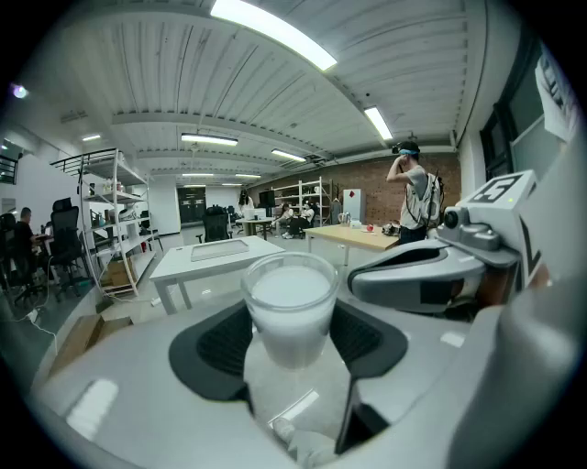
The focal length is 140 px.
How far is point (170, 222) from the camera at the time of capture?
3.856 meters

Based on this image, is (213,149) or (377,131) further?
(213,149)

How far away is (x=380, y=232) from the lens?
1054 millimetres

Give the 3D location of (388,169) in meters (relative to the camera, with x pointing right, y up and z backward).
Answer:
(2.051, 1.395, -2.461)

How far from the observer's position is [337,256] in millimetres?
2120

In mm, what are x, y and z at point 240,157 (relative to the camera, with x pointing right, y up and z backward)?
(-1345, 1994, -3192)

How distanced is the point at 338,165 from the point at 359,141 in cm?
89.7

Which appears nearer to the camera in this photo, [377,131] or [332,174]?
[377,131]

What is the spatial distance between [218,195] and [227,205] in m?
0.505

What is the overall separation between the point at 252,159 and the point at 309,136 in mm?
1738

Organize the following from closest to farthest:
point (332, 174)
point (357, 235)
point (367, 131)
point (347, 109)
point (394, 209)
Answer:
point (357, 235) < point (347, 109) < point (367, 131) < point (394, 209) < point (332, 174)

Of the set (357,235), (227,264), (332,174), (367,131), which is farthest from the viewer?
(332,174)

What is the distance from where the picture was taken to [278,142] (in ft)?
8.345

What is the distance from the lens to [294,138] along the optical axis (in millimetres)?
2465

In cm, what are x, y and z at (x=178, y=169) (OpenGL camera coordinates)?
(-355.0, 199.2, -334.6)

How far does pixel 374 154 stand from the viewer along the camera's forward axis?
2447mm

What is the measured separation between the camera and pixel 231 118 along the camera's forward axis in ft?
5.355

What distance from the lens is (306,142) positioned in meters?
2.650

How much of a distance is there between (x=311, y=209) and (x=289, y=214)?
22.68 inches

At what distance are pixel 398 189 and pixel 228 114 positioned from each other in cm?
333.5

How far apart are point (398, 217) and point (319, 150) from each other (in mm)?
2327

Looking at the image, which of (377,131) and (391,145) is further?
(391,145)

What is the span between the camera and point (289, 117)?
175.9cm
